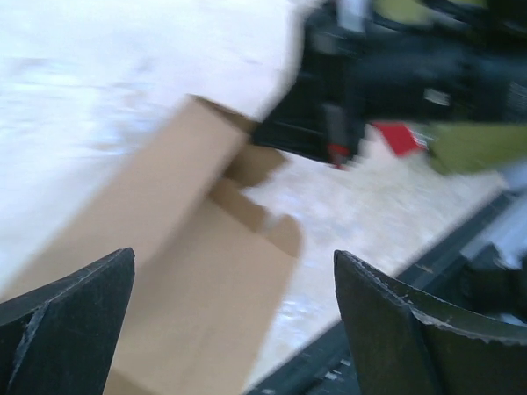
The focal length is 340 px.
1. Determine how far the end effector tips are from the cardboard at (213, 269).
0.187 m.
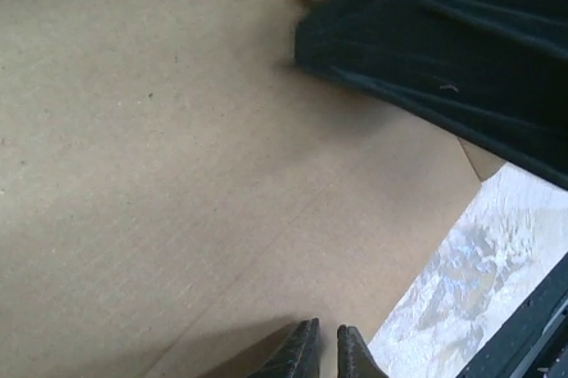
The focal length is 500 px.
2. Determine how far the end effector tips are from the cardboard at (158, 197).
0.061 m.
